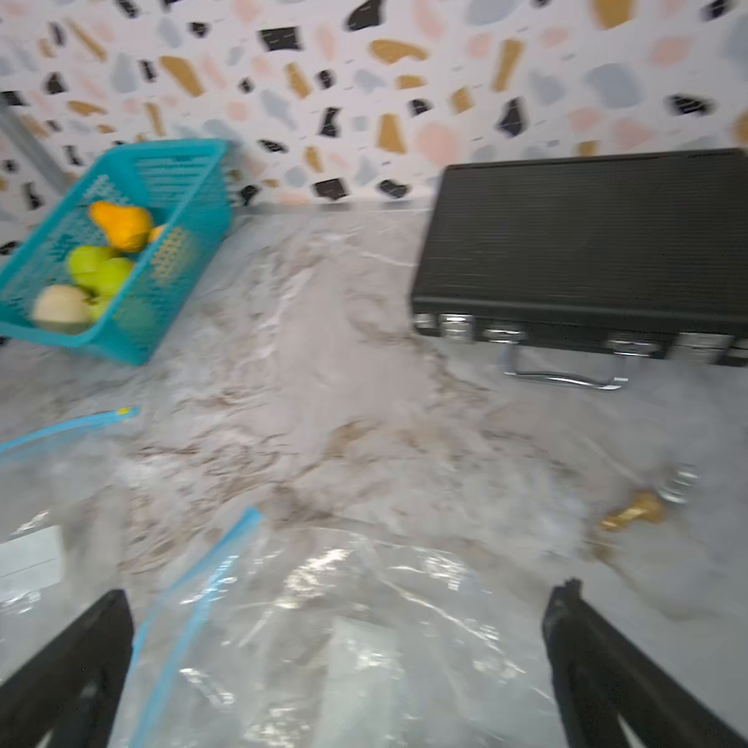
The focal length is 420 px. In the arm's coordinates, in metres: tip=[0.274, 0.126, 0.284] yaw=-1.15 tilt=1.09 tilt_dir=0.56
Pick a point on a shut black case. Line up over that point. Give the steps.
Shut black case: at (591, 240)
Where the gripper would land: (437, 661)
Offset right in the image ~ 0.181 m
Offset up in the image ~ 0.298 m
Image right, in the arm's axes = (cos(yaw), sin(yaw)) = (cos(-1.15), sin(-1.15)) = (0.408, -0.913)
Image up, in the arm's axes = (-sin(yaw), cos(yaw)) = (0.913, 0.408)
Move = offset right * image right + offset up * image up = 0.181 * (0.408, -0.913) + 0.298 * (0.913, 0.408) = (0.346, -0.044) m
New position = tip + move = (0.274, 0.126) + (0.346, -0.044) = (0.620, 0.082) m
Distance to move = sqrt(0.346**2 + (-0.044)**2) = 0.349 m
Already lined up (within 0.02 m)? 0.349 >= 0.02, so no
